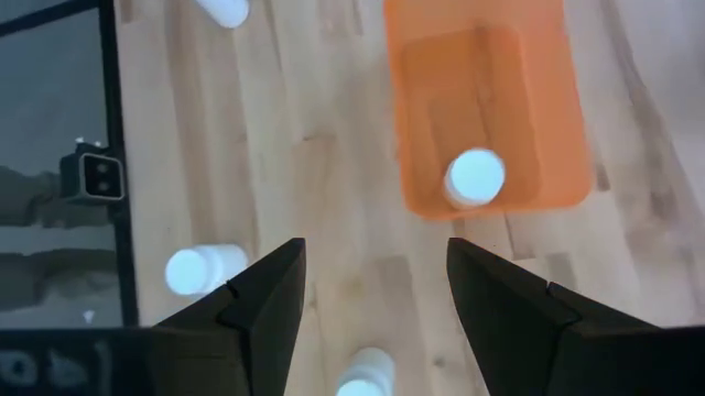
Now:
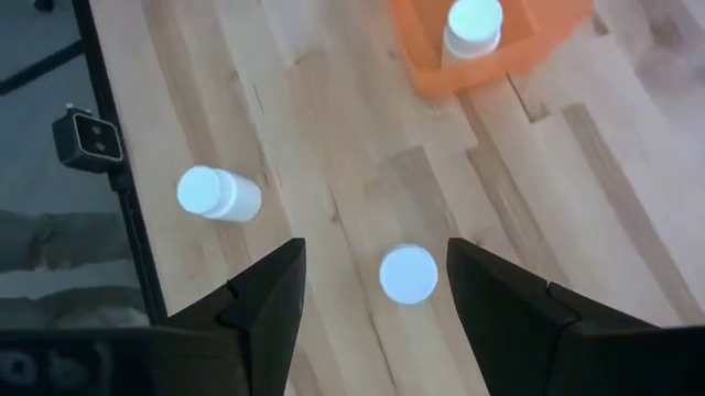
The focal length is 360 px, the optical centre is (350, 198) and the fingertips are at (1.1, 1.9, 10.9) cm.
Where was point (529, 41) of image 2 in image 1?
[528, 203]
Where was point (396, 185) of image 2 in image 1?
[375, 288]
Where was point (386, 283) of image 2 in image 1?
out of view
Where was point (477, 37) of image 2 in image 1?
[474, 199]
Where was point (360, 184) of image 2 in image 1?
[342, 278]
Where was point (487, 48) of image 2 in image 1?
[483, 204]
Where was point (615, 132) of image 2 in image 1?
[591, 285]
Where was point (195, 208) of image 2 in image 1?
[184, 290]
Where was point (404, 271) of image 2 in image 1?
out of view
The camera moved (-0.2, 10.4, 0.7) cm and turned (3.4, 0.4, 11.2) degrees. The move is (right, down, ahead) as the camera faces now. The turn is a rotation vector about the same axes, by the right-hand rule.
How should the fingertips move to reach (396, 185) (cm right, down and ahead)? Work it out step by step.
Match in image 1: (375, 288)
Lens distortion: small
With the camera's turn undone = (375, 288) rotated by (-3.4, -0.4, -11.2) degrees = (392, 304)
Disparity in y = 304 − 185 = 119 px
Pixels from centre = 304 − 198 = 106 px
Depth = (focal length × move down − pixels from centre × move ahead) / disparity = (360 × 10.4 − 106 × 0.7) / 119 = (3744 − 74.2) / 119 = 3669.8 / 119 = 30.8 cm
Right of the camera = (x − centre x) × depth / focal length = (396 − 350) × 30.8 / 360 = 3.9 cm
Down from the camera = (y − centre y) × depth / focal length = (185 − 198) × 30.8 / 360 = -1.1 cm
Offset = (right, down, depth) − fingertips = (3.9, -1.1, 30.8) − (1.1, 1.9, 10.9) = (2.8, -3.0, 19.9) cm
Is that point where the fingertips would close? no
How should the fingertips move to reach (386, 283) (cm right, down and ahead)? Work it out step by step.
Match in image 1: out of view, so can't triangulate
Depth ≈ 22.7 cm
Right of the camera = (x − centre x) × depth / focal length = (386 − 350) × 22.7 / 360 = 2.3 cm
Down from the camera = (y − centre y) × depth / focal length = (283 − 198) × 22.7 / 360 = 5.4 cm
Offset = (right, down, depth) − fingertips = (2.3, 5.4, 22.7) − (1.1, 1.9, 10.9) = (1.2, 3.5, 11.8) cm
Is that point where the fingertips would close? no
